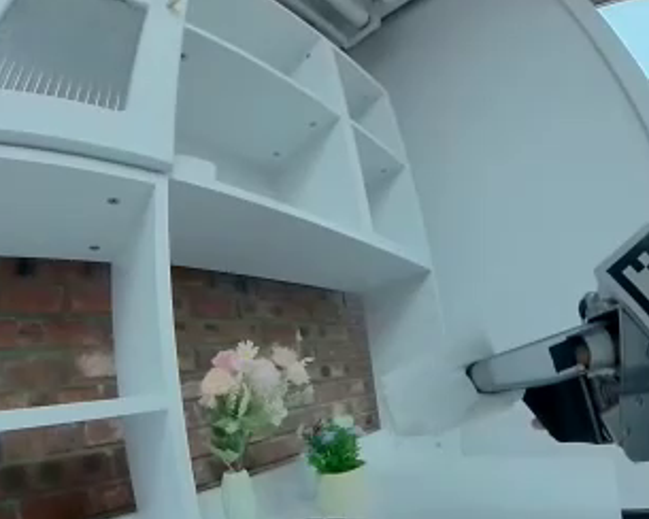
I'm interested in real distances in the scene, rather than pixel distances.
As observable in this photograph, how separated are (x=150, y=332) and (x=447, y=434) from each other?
0.762 metres

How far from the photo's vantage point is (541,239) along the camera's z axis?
75.8 centimetres

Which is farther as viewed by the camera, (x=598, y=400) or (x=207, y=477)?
(x=207, y=477)

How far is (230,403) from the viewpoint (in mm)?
378

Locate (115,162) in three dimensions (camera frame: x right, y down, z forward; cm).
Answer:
(-21.8, -11.6, 32.4)

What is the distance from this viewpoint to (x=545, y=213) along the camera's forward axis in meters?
0.770

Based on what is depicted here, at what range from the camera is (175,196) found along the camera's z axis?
0.407 m

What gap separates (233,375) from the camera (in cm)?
39.2

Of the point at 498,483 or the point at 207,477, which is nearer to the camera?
the point at 498,483

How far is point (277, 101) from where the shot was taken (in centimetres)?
69.1

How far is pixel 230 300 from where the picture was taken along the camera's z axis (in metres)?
0.734

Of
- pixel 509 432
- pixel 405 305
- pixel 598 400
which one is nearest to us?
pixel 598 400

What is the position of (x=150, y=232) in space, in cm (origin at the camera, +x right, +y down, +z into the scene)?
(-19.0, -3.8, 34.2)

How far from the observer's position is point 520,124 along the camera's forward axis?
87.6cm

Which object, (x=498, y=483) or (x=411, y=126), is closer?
(x=498, y=483)

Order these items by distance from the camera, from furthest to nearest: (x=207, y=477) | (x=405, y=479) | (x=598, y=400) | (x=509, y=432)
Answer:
(x=509, y=432), (x=405, y=479), (x=207, y=477), (x=598, y=400)

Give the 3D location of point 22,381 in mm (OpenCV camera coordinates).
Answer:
(-481, 153, 371)

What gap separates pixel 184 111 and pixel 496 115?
0.828 m

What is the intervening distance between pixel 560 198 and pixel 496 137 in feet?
0.842

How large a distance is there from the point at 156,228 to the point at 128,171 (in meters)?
0.072

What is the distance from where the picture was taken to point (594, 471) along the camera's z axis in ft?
1.387

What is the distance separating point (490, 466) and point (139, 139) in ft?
2.817

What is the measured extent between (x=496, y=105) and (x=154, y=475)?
1.194m
